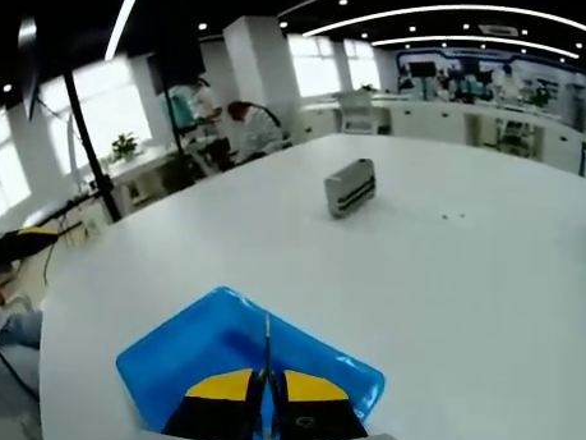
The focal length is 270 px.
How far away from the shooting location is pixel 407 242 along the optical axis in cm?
33.9

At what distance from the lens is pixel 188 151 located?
199.8 centimetres

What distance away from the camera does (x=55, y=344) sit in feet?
0.759

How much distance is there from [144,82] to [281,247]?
14.537 ft

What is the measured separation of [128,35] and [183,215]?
4.006 m

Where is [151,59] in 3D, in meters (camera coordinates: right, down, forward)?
(-1.021, -1.242, 1.565)

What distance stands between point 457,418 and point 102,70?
4735 mm

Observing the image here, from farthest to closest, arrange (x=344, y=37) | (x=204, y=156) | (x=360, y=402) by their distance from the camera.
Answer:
(x=344, y=37) → (x=204, y=156) → (x=360, y=402)

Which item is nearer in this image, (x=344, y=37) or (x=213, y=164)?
(x=213, y=164)

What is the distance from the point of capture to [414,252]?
1.039 ft

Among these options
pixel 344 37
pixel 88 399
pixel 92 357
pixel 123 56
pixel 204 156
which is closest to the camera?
pixel 88 399

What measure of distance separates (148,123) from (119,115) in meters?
0.514

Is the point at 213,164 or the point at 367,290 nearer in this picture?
the point at 367,290

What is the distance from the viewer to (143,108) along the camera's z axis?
3515mm

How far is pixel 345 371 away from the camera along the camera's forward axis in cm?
14.6

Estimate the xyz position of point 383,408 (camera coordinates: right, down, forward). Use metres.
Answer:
(0.071, 0.135, 0.154)

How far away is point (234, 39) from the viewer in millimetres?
3361

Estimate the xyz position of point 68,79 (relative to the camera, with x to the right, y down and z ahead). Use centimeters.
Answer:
(-71.4, -48.7, 56.3)

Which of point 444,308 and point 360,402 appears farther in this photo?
point 444,308

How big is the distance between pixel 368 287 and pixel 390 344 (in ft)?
0.262

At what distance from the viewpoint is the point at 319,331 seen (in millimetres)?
235

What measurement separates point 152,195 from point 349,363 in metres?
3.216

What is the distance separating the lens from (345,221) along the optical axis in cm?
41.8
